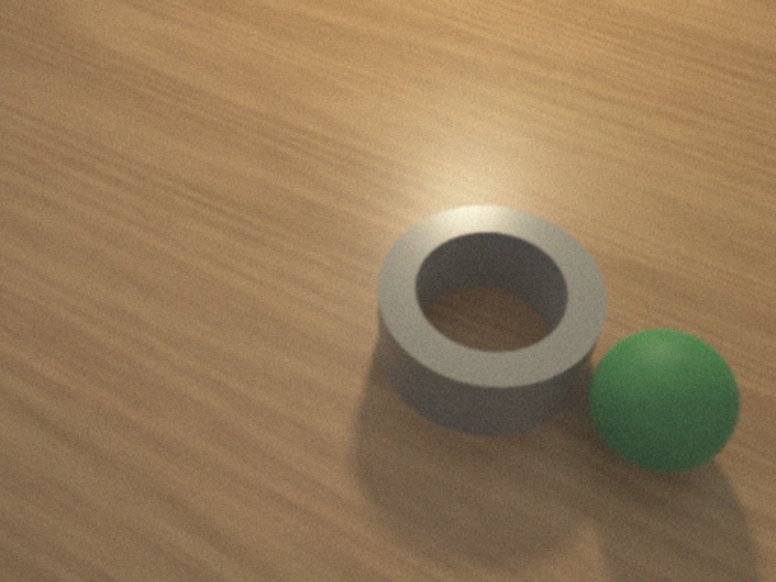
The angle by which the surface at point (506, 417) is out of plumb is 0°.
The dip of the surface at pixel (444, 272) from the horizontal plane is 90°.
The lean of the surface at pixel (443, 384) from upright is 1°.
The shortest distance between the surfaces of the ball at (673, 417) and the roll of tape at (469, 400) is 5 mm.
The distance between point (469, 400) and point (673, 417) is 91 mm.
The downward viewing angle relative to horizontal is 52°.
